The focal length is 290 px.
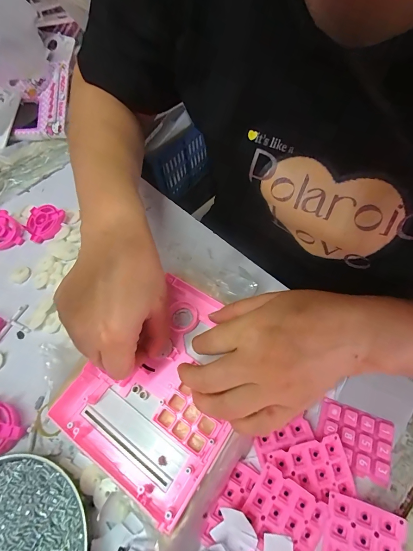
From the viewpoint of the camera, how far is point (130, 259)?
8.51 inches

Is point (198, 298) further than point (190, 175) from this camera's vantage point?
No

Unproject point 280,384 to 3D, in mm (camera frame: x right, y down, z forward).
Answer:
(51, 75, 201)

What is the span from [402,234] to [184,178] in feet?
3.08

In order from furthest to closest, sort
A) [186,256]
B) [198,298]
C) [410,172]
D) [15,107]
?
[15,107]
[186,256]
[198,298]
[410,172]

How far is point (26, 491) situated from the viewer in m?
0.24

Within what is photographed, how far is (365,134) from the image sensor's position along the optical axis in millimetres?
197

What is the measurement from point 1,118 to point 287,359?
568 millimetres

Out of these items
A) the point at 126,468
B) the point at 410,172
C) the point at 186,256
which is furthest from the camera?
the point at 186,256

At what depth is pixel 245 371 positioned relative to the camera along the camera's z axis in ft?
0.67

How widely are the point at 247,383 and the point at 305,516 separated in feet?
0.37

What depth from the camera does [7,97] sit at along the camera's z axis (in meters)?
0.47

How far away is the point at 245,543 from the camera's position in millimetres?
208

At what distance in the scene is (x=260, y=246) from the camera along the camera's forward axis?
369 millimetres

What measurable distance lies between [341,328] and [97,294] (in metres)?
0.17

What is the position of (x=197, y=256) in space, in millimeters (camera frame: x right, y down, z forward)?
(-11, -24, 364)

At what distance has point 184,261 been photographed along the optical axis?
362mm

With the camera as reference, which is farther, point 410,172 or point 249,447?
point 249,447

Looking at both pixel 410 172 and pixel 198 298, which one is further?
pixel 198 298

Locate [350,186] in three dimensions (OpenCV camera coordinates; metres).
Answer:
(0.104, -0.064, 0.212)

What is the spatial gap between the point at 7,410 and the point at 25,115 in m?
0.46

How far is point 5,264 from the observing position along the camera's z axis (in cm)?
38.0

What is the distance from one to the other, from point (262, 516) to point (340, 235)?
0.21 metres
